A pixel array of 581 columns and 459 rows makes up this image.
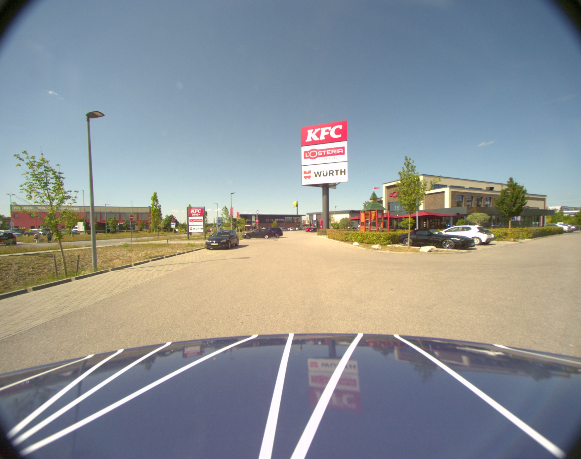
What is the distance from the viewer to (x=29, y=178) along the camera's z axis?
9475 millimetres

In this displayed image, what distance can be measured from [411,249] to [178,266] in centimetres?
1396

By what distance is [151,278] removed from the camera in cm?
718

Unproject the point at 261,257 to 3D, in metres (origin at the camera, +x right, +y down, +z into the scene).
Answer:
(-1.72, 1.46, 11.65)

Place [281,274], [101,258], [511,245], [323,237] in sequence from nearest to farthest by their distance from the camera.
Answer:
[281,274] < [101,258] < [511,245] < [323,237]

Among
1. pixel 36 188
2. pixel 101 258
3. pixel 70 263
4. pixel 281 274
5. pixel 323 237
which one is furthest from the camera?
pixel 323 237

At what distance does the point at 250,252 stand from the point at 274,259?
3.49 meters

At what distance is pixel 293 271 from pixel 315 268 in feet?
3.59

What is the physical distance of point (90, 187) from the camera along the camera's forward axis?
771 cm

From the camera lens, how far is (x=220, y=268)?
28.2ft

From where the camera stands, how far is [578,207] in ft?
169

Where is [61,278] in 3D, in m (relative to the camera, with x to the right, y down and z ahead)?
(-11.48, 2.31, 10.16)

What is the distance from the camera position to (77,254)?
13745mm

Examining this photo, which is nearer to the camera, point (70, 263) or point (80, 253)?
point (70, 263)

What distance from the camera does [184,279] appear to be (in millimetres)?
6844

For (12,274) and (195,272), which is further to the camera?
(12,274)

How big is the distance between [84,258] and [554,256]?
26.7 m

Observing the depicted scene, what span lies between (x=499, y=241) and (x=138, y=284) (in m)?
25.3

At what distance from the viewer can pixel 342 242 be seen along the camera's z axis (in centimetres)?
2025

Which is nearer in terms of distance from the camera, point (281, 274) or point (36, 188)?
point (281, 274)

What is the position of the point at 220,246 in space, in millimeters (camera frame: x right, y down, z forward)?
(-5213, 1081, 14898)

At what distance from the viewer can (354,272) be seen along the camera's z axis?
7.45 m

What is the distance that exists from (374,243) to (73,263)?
68.0ft
